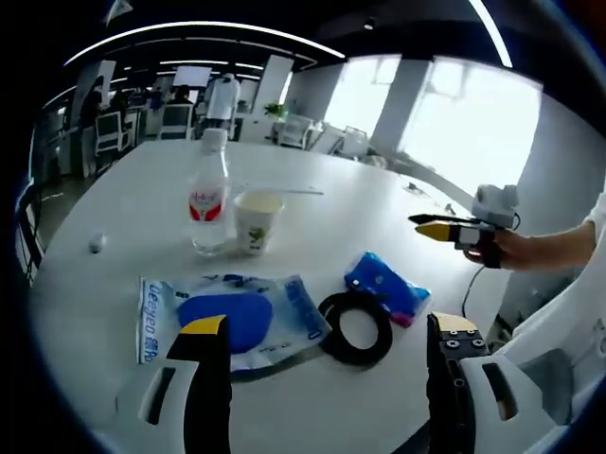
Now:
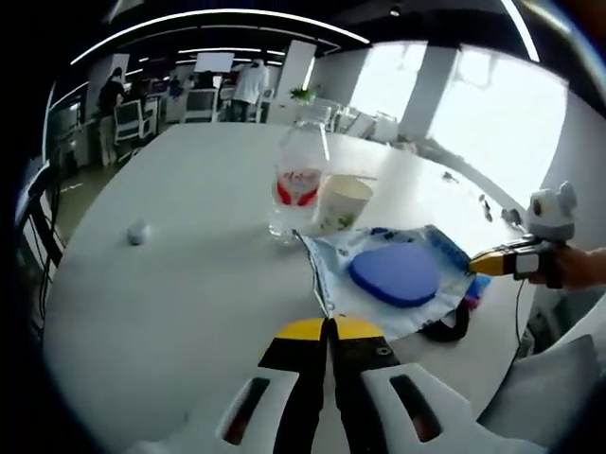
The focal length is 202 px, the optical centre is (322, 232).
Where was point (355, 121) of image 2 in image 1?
[320, 137]
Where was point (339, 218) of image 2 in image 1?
[249, 231]
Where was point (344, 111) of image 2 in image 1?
[316, 126]
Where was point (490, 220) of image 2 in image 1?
hidden
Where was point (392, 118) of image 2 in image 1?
[362, 133]
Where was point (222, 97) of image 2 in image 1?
[198, 112]
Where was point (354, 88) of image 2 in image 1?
[329, 103]
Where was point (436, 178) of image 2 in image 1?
[397, 189]
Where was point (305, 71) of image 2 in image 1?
[281, 86]
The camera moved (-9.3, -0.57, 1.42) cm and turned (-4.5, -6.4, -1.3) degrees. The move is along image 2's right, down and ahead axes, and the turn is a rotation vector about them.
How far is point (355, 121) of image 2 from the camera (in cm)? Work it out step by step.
Match in image 1: (320, 137)
Lens distortion: too large to triangulate
Depth by eye ≈ 144.6 cm
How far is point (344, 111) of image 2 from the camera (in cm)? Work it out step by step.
Match in image 1: (316, 126)
Lens distortion: too large to triangulate
Depth by eye ≈ 304.3 cm
